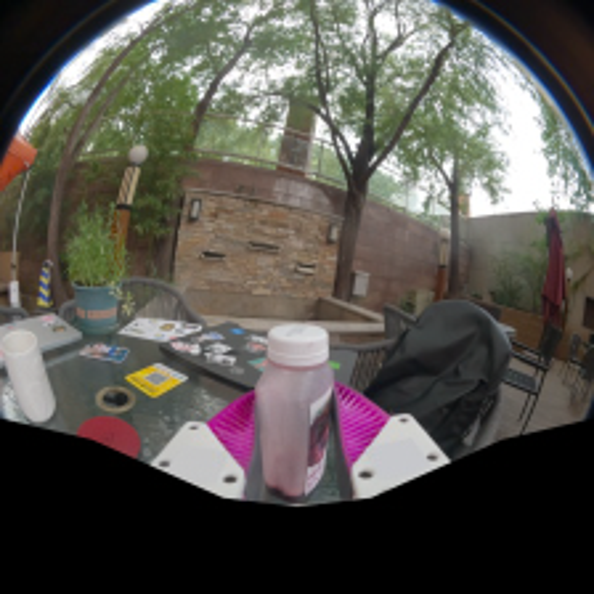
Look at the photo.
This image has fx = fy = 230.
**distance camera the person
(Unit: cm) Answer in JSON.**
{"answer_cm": null}

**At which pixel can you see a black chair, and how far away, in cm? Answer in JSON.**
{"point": [438, 372], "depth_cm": 41.5}

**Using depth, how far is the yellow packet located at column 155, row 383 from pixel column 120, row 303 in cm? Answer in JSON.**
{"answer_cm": 29.8}

